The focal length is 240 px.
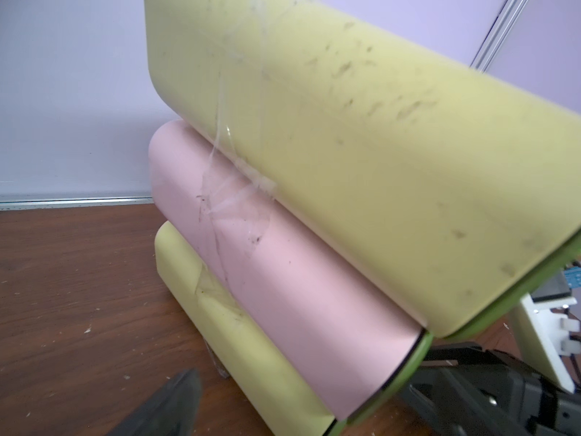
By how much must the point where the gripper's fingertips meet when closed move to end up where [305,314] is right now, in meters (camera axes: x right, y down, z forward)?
(-0.001, -0.017, 0.012)

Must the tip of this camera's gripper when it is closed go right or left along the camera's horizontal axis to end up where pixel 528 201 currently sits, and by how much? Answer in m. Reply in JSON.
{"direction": "right", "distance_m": 0.054}

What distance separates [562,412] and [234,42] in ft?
0.844

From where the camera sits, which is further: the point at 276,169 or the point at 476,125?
the point at 276,169

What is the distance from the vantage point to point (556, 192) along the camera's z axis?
56mm

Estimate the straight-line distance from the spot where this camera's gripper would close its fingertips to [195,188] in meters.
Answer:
0.106

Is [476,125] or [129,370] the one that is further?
[129,370]

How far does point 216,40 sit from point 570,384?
0.916 feet

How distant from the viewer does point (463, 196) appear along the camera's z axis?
0.067 metres

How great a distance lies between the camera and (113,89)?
1.021ft

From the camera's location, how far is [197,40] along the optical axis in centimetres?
12.5

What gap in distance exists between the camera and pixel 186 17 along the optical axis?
127 millimetres

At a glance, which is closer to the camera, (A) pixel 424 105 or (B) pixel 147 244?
(A) pixel 424 105

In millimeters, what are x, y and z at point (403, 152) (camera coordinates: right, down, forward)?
(36, -19, 76)

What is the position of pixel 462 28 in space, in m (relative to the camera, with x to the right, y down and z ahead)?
(0.357, -0.366, 0.502)

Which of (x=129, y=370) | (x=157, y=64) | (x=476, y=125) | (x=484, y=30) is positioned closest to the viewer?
(x=476, y=125)

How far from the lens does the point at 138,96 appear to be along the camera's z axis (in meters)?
0.325

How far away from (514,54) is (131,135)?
2.460 feet

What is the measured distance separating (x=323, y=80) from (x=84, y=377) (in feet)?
0.794

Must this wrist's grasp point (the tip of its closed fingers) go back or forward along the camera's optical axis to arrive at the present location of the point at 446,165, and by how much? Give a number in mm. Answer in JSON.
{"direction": "back", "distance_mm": 22}

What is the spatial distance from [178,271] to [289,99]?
0.152m

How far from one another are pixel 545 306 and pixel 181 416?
9.13 inches

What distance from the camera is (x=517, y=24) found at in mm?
506

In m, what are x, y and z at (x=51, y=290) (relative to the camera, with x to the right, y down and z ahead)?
(-0.210, 0.061, 0.231)

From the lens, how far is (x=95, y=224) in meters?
0.302

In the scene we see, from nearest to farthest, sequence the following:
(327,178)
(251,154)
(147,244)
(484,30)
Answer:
(327,178) → (251,154) → (147,244) → (484,30)

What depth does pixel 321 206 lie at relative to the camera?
0.316 ft
